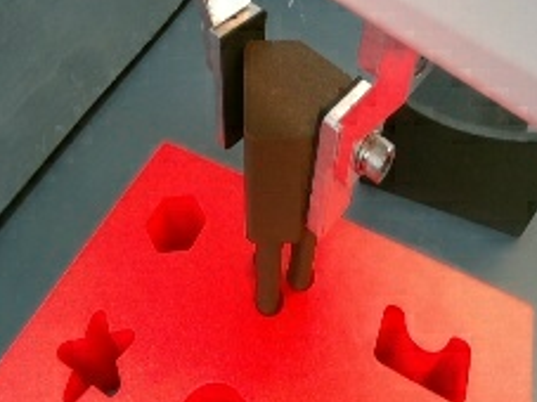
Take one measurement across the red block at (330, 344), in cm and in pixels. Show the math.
True size ≈ 25.0 cm
Edge pixels: (15, 344), (531, 344)
Size in pixels = 531 - 15 = 516 px
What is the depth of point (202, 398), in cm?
17.5
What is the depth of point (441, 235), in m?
0.268
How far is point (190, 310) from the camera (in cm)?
18.9
